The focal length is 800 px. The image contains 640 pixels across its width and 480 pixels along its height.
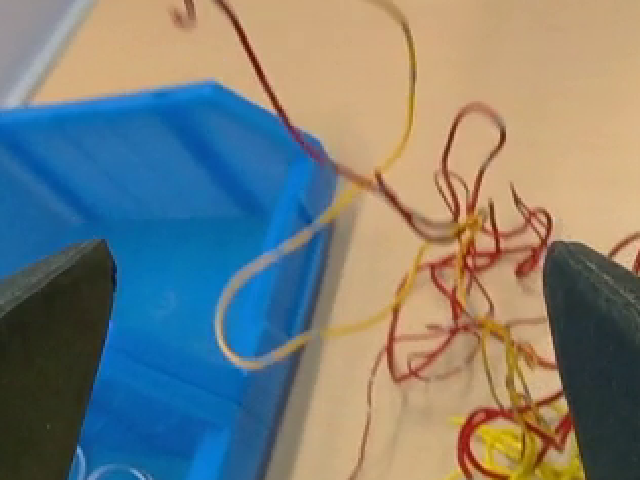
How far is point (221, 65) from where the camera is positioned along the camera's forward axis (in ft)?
2.009

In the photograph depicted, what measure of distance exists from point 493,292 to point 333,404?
98 millimetres

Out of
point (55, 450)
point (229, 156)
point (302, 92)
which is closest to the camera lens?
point (55, 450)

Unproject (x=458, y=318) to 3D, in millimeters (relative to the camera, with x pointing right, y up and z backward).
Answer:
(70, -39, -402)

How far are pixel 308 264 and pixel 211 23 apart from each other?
31.1 centimetres

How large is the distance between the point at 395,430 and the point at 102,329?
0.259 metres

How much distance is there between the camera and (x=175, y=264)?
507mm

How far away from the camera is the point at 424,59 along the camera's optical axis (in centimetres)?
51.9

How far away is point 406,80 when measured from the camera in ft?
1.689

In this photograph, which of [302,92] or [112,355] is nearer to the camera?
[112,355]

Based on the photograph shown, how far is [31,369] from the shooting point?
11.8cm

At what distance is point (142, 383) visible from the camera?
1.135 feet

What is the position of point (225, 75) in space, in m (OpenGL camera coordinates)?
(-0.072, 0.126, -0.604)

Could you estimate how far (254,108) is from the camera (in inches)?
16.45

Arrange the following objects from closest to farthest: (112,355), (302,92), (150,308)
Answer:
(112,355), (150,308), (302,92)

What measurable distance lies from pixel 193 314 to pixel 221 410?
0.410ft

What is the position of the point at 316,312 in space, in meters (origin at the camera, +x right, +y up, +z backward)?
(-0.001, -0.039, -0.444)

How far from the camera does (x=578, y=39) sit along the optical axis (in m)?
0.470

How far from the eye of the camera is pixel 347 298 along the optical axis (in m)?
0.440

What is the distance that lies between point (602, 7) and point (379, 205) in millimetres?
188

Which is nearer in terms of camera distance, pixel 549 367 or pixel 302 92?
pixel 549 367

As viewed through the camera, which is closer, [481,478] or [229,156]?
[481,478]
